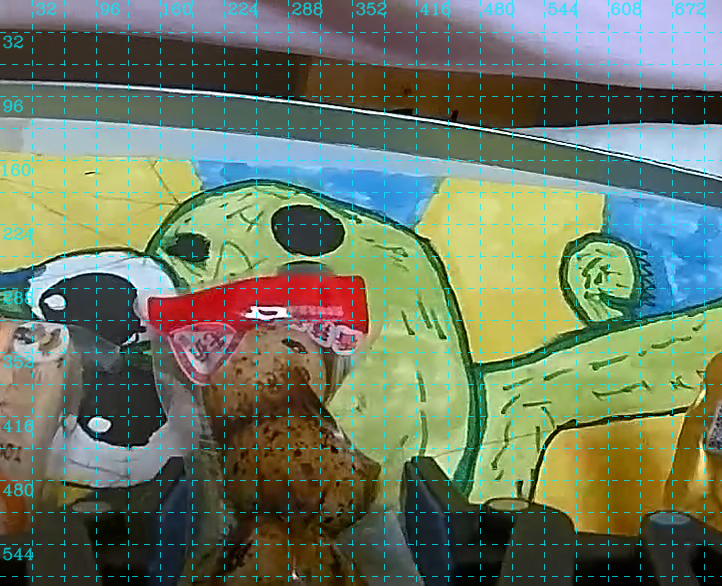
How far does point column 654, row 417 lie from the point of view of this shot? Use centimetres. About 22.1 centimetres
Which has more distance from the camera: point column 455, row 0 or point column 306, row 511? Point column 455, row 0
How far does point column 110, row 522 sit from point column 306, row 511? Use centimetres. About 4.6 centimetres
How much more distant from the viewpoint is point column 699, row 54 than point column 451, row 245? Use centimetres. About 4.8 centimetres
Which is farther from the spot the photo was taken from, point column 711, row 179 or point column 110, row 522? Point column 711, row 179
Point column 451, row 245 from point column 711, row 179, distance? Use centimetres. About 11.5 centimetres
